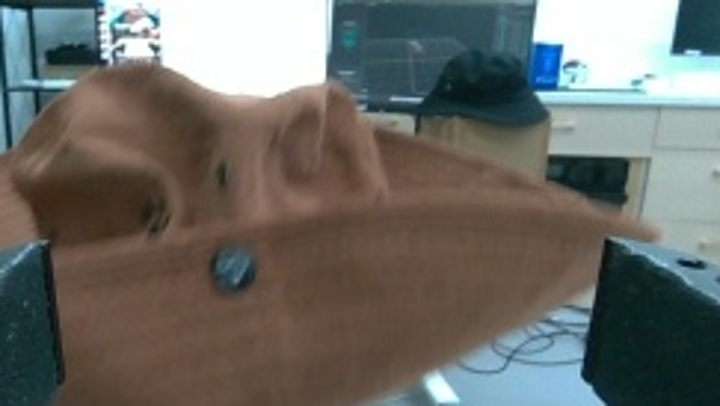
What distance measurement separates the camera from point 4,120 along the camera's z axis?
292.5 centimetres

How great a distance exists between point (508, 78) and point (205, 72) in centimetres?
78.1

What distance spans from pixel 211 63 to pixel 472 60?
0.69m

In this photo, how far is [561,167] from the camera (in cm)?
267.2

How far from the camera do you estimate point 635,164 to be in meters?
2.67

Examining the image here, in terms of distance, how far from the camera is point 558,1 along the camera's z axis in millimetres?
2899

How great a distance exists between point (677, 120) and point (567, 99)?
0.41m

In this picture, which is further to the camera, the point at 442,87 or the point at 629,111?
the point at 629,111

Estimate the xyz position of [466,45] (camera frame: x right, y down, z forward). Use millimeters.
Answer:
(283, -429, 1878)

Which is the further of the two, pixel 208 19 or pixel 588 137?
pixel 588 137

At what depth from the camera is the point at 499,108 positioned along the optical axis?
5.064 ft

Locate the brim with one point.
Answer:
(250, 324)

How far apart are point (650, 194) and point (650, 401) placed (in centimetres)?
281.0

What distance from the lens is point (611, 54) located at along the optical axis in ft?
9.68

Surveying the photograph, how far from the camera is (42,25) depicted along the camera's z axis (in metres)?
3.10

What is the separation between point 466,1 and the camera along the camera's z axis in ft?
6.10

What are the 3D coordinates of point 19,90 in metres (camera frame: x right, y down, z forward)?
(-1.603, -0.539, 2.864)
